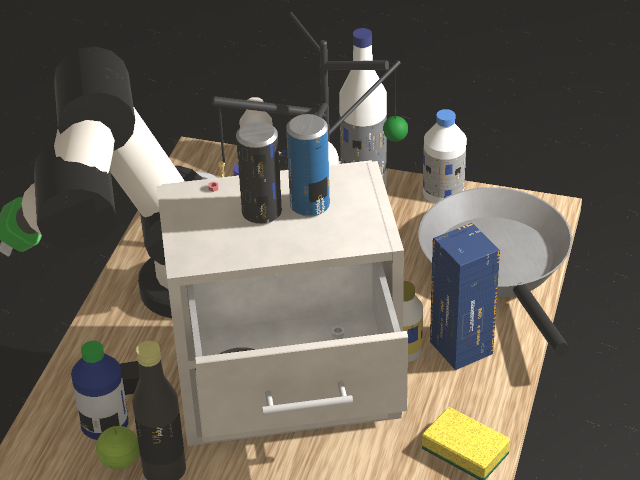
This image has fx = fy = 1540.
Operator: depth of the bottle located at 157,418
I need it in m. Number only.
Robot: 2.01
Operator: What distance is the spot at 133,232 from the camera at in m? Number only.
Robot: 2.51
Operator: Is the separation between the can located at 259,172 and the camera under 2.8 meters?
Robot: Yes
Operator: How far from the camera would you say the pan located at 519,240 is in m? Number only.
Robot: 2.46
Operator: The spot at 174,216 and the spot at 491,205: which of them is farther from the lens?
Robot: spot at 491,205
